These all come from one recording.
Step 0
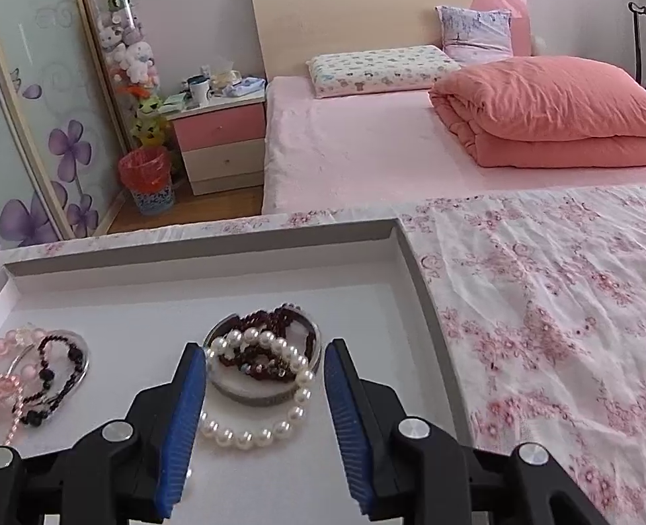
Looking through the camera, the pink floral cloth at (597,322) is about 21.9 centimeters away.
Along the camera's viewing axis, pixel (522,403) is 18.7 centimeters out.
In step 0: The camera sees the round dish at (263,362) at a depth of 21.6 centimeters.
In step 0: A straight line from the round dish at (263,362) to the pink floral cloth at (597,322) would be 21.2 centimeters long.
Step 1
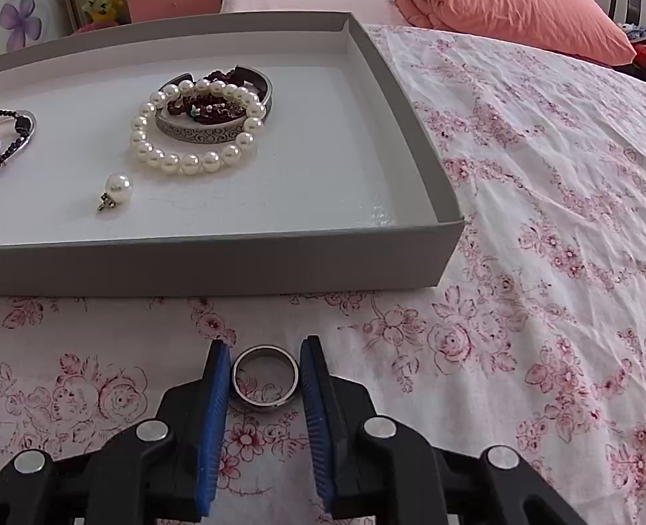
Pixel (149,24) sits 23.3 centimeters from the camera.
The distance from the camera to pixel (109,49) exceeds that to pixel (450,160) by 3.6 centimeters.
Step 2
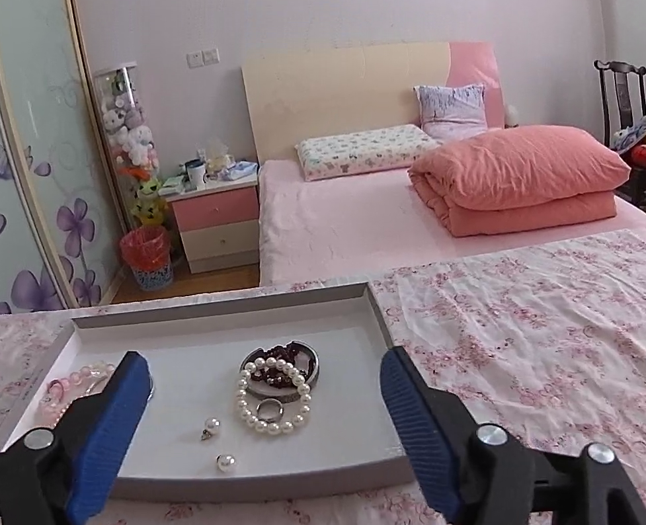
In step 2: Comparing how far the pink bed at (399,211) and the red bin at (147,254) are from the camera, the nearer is the pink bed.
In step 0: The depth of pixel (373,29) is 180.5 centimeters.
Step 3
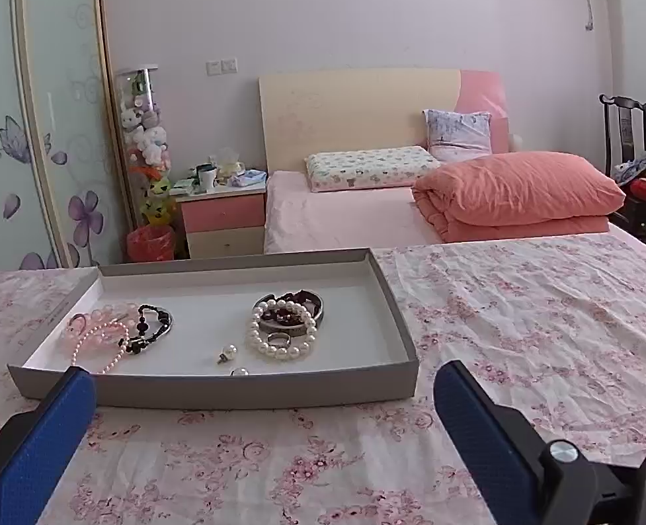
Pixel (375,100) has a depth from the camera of 216.9 centimeters.
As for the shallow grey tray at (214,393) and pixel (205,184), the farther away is pixel (205,184).
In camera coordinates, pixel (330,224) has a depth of 150.6 centimeters.
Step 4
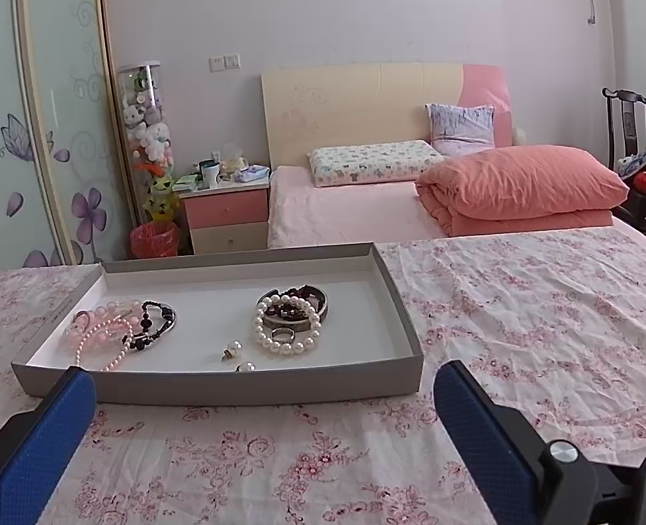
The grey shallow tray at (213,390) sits 26.5 centimeters from the camera.
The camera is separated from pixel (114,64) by 196.9 centimeters.
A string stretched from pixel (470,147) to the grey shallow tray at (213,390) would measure 214.5 centimeters.
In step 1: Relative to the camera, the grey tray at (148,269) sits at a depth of 12.0 centimeters.
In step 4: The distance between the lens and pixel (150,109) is 193.2 centimeters.
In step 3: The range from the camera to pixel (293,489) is 21.4 centimeters.
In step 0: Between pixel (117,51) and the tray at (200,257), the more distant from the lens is pixel (117,51).
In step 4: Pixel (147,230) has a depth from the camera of 209.2 centimeters.
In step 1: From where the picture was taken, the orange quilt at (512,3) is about 84.7 centimeters away.
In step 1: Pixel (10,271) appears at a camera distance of 11.4 centimeters.
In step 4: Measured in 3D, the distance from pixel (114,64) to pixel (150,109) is 46.1 centimeters.
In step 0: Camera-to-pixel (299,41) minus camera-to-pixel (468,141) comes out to 69.8 centimeters.
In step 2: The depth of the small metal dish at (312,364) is 33.5 centimeters.
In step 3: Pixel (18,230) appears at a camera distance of 121.8 centimeters.
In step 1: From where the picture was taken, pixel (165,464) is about 6.9 centimeters away.
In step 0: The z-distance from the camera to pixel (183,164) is 195.8 centimeters.
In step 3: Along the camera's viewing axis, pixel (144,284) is 44.2 centimeters out.
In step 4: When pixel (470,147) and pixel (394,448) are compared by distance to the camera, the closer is pixel (394,448).
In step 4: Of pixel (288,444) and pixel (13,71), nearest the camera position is pixel (288,444).
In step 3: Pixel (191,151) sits 223.9 centimeters from the camera.
